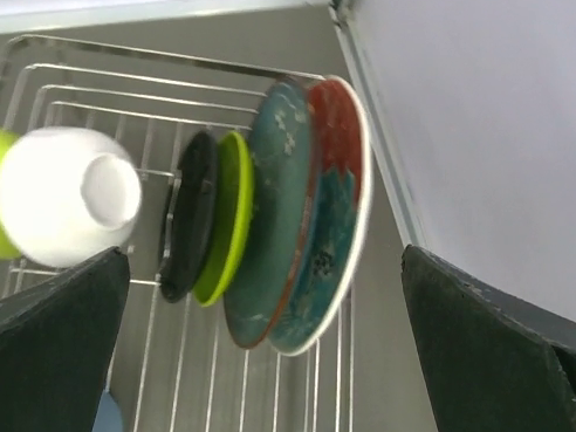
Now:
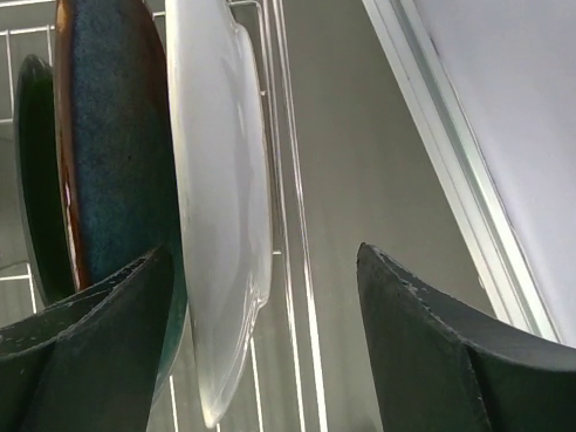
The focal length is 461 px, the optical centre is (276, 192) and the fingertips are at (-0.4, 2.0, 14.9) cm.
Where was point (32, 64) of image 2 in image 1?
[209, 136]
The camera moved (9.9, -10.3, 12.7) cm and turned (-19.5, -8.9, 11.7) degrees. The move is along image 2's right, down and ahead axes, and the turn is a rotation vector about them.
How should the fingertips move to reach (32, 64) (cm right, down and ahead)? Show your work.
Same point in image 1: (209, 136)
Lens distortion: small
With the camera's turn undone = (209, 136) rotated by (19.5, 8.9, -11.7) degrees = (250, -25)
Disparity in x = 250 - 32 = 218 px
Pixels from centre = 250 - 276 = -26 px
Depth = (focal length · move right - pixels from centre · move ahead) / disparity = (461 · 9.9 - (-26) · 12.7) / 218 = (4563.9 - (-330.2)) / 218 = 4894.1 / 218 = 22.5 cm
Right of the camera ≈ -12.1 cm
Down from the camera ≈ -6.3 cm
From the fingertips = (right, down, depth) - fingertips = (-12.1, -6.3, 22.5) - (-0.4, 2.0, 14.9) = (-11.7, -8.3, 7.6) cm
Between the fingers? no
